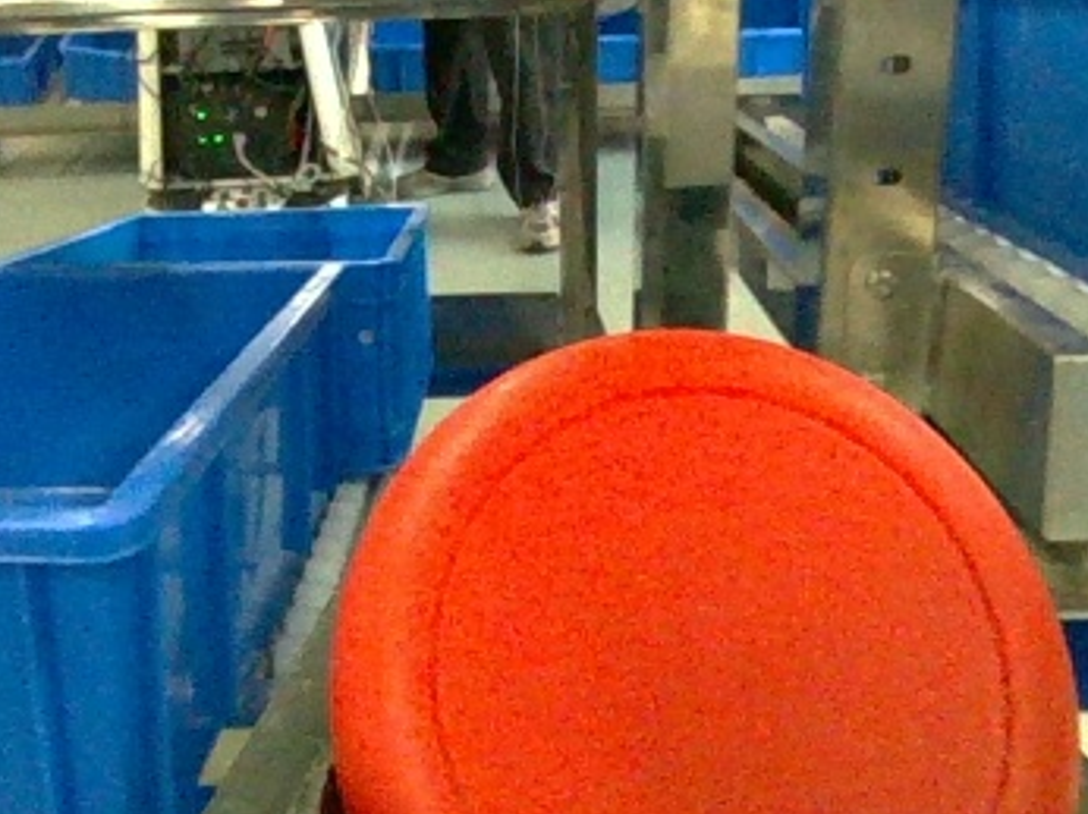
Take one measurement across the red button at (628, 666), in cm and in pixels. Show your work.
Actual size ≈ 3.9 cm
Edge pixels: (331, 666), (1070, 666)
Size in the image = 1070 - 331 = 739 px
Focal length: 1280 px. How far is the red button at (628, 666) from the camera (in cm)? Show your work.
Depth = focal length × actual size / size in the image = 1280 × 3.9 / 739 = 6.8 cm
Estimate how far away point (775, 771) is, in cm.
6.4
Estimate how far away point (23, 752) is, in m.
0.454
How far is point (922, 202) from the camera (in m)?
0.569
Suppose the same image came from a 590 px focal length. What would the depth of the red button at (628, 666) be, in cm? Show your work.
Depth = focal length × actual size / size in the image = 590 × 3.9 / 739 = 3.1 cm
